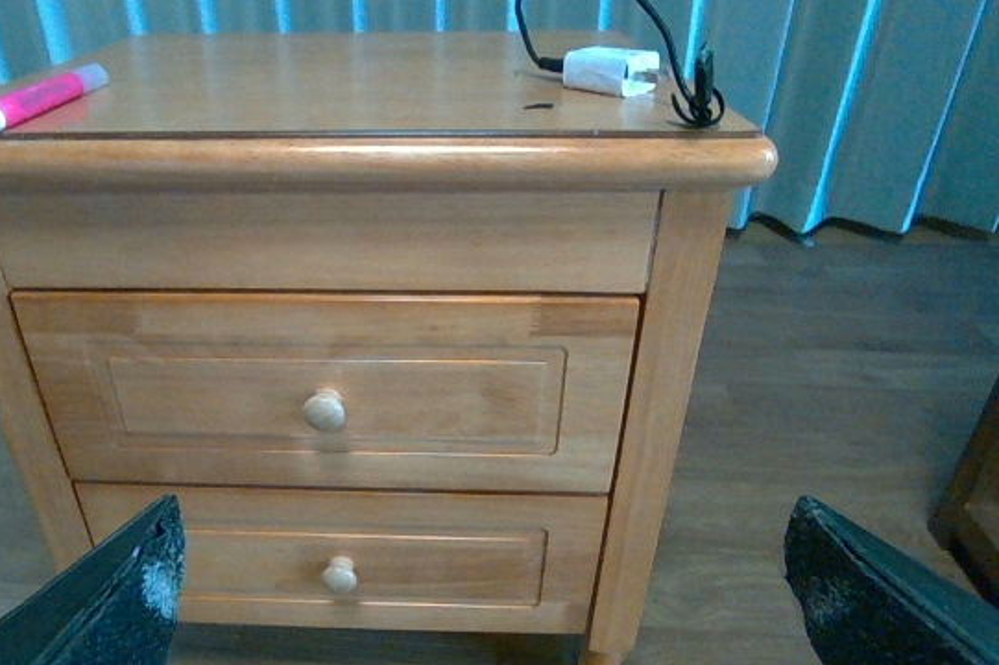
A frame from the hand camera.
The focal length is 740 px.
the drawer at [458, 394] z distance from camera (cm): 46
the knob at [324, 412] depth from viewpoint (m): 0.45
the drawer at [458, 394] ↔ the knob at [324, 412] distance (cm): 8
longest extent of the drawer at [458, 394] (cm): 37
